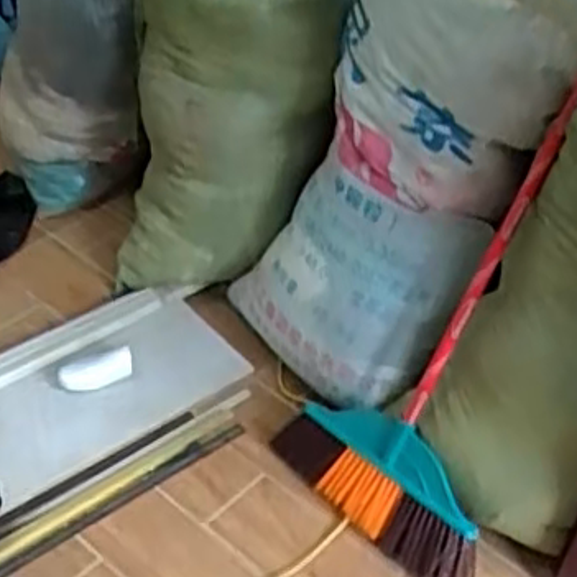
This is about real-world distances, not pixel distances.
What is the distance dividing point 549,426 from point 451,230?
1.153 ft

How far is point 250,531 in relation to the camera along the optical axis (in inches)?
60.54

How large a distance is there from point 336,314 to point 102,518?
0.51m

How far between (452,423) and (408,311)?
201 millimetres

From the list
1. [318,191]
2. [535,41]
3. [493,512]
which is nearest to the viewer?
[535,41]

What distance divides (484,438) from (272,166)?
0.67 metres

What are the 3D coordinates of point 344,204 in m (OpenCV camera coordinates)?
(0.094, -0.142, 1.607)

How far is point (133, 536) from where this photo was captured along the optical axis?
1.50 meters

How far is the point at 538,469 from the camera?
1.48m

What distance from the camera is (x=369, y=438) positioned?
1561 millimetres

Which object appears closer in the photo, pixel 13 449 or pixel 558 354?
pixel 558 354

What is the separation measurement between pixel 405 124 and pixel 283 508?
0.66 meters

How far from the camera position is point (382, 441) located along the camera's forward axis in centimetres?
154.4

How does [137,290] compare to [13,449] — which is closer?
[13,449]

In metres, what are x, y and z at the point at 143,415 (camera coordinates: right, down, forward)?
(-0.258, 0.225, 1.694)

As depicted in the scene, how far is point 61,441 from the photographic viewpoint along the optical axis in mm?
1656

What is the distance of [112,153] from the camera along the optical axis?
194.3 centimetres

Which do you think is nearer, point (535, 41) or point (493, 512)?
point (535, 41)

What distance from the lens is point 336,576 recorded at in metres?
1.49

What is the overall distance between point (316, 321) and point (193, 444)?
0.995 ft

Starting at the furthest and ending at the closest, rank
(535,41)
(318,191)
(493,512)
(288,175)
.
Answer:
(288,175)
(318,191)
(493,512)
(535,41)

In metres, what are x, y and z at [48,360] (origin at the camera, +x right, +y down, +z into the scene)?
(-0.439, 0.132, 1.733)

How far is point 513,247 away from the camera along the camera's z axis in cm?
146.8
